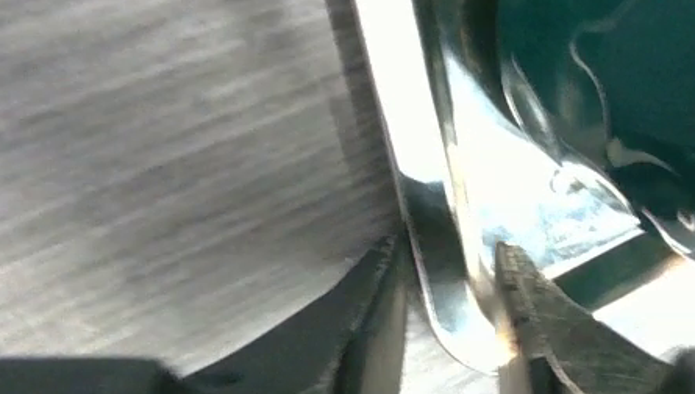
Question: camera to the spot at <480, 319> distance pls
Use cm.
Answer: Looks like 16.1 cm.

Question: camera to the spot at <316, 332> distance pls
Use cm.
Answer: Looks like 9.3 cm.

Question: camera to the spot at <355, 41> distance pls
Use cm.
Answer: Looks like 12.8 cm.

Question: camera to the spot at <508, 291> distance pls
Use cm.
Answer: Looks like 11.2 cm.

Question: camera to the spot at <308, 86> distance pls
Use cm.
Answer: Looks like 12.9 cm.

